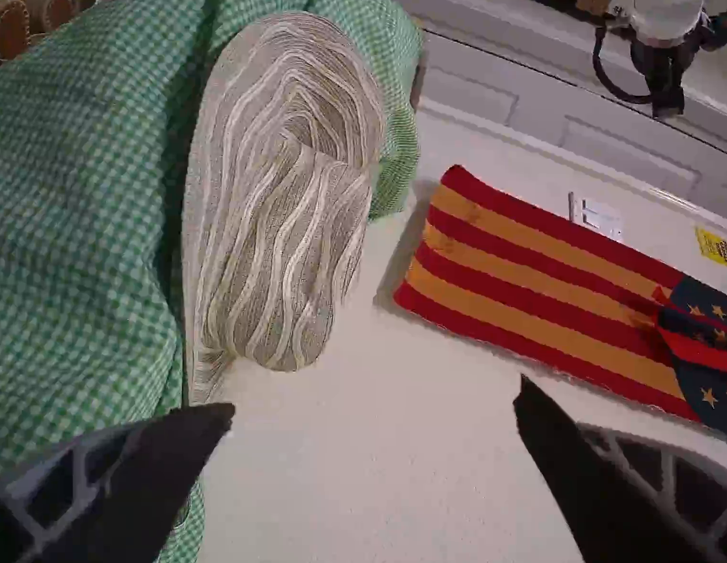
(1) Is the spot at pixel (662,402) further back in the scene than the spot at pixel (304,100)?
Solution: yep
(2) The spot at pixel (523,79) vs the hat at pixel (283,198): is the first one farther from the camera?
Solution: yep
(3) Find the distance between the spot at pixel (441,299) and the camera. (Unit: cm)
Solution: 68.3
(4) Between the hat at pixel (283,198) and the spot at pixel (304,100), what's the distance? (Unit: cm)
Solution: 10.2
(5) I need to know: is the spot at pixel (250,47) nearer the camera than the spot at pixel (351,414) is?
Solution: yep
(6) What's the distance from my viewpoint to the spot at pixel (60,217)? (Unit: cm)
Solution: 21.0
